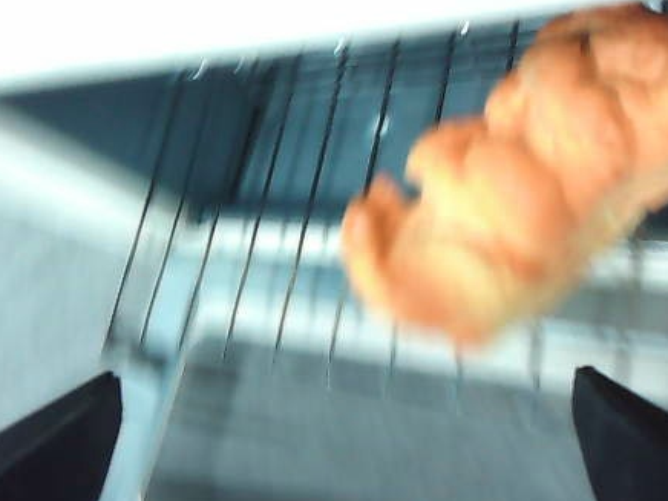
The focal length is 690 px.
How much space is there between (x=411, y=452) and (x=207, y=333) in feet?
0.431

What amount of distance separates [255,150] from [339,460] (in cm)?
16.3

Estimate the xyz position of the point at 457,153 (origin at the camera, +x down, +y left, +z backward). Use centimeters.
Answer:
(-2.3, -2.9, -16.4)

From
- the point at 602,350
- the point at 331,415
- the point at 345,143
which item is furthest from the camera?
the point at 345,143

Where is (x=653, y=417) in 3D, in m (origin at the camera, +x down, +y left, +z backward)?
(0.024, -0.046, -0.100)

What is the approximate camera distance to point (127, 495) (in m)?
0.355

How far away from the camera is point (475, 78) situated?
31.9 cm

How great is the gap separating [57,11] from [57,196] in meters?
0.163

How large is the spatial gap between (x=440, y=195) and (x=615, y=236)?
0.046 m

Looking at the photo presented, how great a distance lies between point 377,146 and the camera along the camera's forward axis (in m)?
0.336

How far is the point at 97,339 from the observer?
0.408 m

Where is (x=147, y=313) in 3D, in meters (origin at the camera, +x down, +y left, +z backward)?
(0.035, 0.104, -0.391)

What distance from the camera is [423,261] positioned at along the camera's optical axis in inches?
6.69

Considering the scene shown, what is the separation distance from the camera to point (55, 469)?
0.101 m

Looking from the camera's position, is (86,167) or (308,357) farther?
(308,357)

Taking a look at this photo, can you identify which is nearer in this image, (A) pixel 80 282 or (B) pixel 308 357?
(B) pixel 308 357

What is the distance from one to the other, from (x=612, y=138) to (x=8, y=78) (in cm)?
13.1

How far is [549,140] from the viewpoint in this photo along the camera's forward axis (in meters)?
0.155

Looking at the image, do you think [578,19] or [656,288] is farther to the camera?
[656,288]

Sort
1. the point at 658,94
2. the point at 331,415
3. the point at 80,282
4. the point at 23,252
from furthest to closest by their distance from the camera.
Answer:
the point at 23,252, the point at 80,282, the point at 331,415, the point at 658,94

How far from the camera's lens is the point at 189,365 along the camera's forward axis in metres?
0.362

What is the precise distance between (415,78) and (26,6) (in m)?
0.224

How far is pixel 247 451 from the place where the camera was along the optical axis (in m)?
0.326
